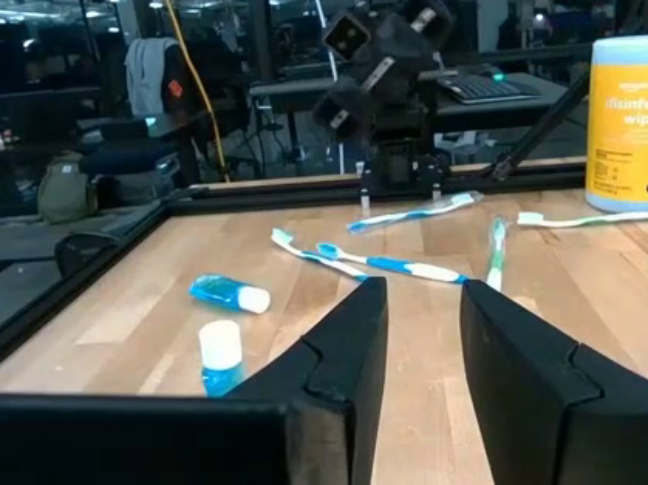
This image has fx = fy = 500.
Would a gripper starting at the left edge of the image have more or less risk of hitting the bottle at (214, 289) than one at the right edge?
more
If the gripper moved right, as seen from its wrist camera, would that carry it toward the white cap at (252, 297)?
no
